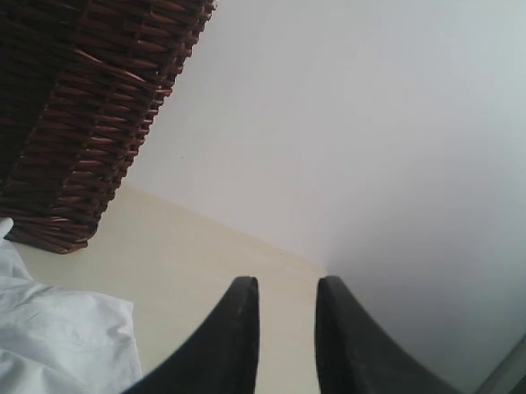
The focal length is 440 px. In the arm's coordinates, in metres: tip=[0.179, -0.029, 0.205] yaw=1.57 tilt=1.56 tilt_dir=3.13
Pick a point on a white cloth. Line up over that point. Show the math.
White cloth: pixel (68, 353)
Where the gripper would land: below the picture
Gap right in the picture ≈ -0.057 m
Gap up in the picture ≈ 0.189 m
Picture right, in the arm's axes = (cos(yaw), sin(yaw)) = (cos(1.57), sin(1.57)) = (0.001, 1.000)
Picture up, in the arm's axes = (-sin(yaw), cos(yaw)) = (-1.000, 0.001)
Move = gap right × picture right + gap up × picture up = -0.057 × (0.001, 1.000) + 0.189 × (-1.000, 0.001) = (-0.189, -0.057) m
Goal = tip + move = (0.179, -0.029) + (-0.189, -0.057) = (-0.010, -0.086) m
Length of the move = √((-0.189)² + (-0.057)²) = 0.197 m
Lined up before the move (within 0.02 m)? 0.197 ≥ 0.02, so no
